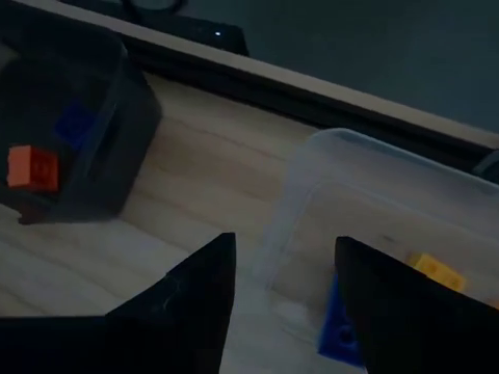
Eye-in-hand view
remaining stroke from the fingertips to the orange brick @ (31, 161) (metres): 0.164
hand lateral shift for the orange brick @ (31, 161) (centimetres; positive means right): -19.4
